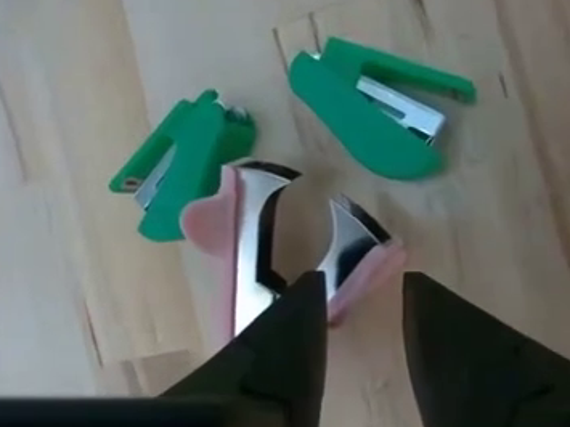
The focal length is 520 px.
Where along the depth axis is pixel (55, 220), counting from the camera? Estimated at 17.0 cm.
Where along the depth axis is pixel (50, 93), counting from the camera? Estimated at 16.8 cm.
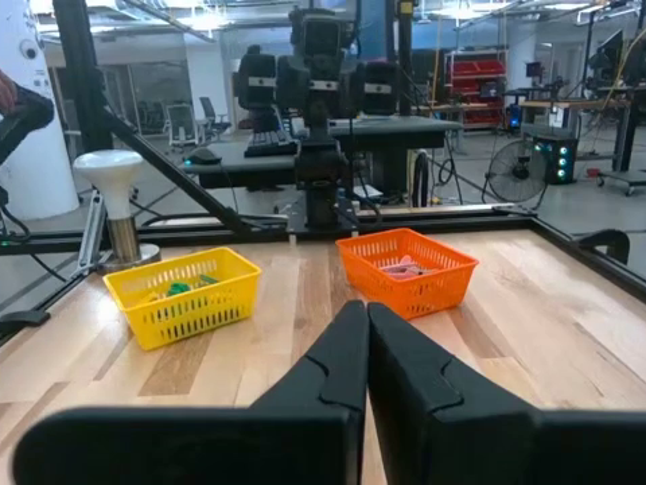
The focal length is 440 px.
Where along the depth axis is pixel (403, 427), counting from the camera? Estimated at 7.1 cm.
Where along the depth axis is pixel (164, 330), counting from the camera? Estimated at 45.2 cm.
